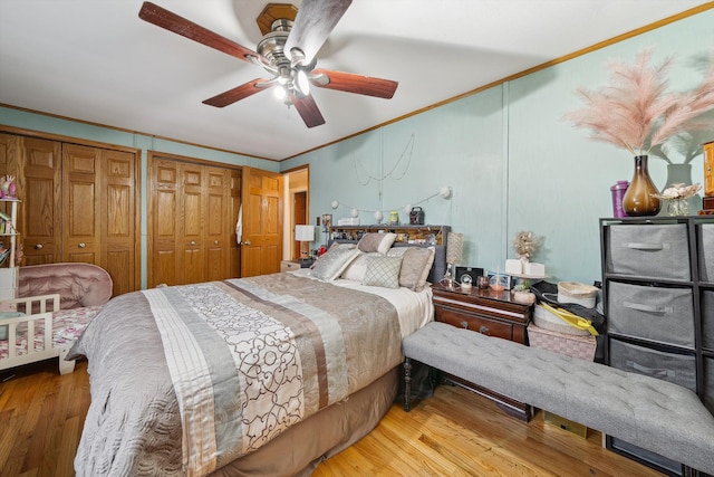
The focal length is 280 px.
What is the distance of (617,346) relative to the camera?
1.64m

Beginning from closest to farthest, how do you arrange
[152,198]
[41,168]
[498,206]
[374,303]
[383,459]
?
[383,459] → [374,303] → [498,206] → [41,168] → [152,198]

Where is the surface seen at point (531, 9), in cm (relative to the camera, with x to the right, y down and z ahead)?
(105, -138, 169)

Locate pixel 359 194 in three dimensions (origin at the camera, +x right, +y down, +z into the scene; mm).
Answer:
(38, -598, 3850)

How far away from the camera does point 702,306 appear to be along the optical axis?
1418 millimetres

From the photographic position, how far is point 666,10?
5.65ft

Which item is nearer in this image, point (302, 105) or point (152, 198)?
point (302, 105)

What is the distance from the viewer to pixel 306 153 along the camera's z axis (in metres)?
4.78

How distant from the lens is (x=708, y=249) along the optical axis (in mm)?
1397

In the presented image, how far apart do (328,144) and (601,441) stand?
4.19 m

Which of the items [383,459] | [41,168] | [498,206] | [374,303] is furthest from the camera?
[41,168]

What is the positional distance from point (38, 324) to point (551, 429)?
431cm

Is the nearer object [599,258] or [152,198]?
[599,258]

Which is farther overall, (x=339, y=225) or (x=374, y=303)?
(x=339, y=225)

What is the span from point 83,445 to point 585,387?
216cm

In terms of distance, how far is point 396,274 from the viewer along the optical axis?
2455 mm

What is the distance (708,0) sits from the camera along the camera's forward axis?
166cm

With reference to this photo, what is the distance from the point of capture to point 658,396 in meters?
1.29

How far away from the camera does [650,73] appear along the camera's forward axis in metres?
1.59

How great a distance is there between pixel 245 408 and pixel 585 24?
295 centimetres

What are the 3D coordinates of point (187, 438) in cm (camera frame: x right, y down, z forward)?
(-63, 74, 104)

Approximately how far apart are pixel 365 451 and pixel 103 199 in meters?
4.33

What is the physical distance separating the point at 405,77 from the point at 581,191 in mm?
1692
